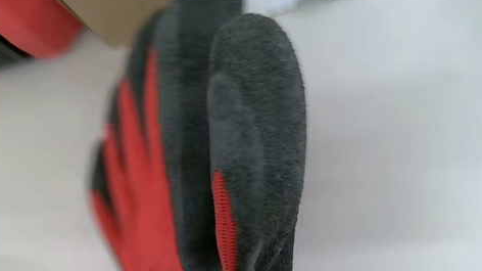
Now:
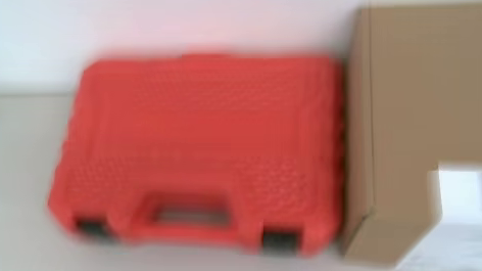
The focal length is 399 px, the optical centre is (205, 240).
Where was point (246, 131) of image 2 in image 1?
out of view
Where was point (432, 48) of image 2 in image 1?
out of view
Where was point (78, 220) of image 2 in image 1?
out of view
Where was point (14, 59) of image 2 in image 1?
out of view
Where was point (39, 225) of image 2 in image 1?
out of view
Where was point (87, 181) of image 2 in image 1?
out of view
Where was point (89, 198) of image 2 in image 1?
out of view
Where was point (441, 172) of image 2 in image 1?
out of view
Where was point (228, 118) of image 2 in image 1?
out of view
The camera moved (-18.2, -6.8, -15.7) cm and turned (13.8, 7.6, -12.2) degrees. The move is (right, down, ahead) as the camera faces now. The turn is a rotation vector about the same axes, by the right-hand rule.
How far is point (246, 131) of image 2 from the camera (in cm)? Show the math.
In image 1: out of view, so can't triangulate
Depth ≈ 36.5 cm
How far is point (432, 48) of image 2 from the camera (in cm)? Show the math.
In image 1: out of view, so can't triangulate
Depth ≈ 31.7 cm
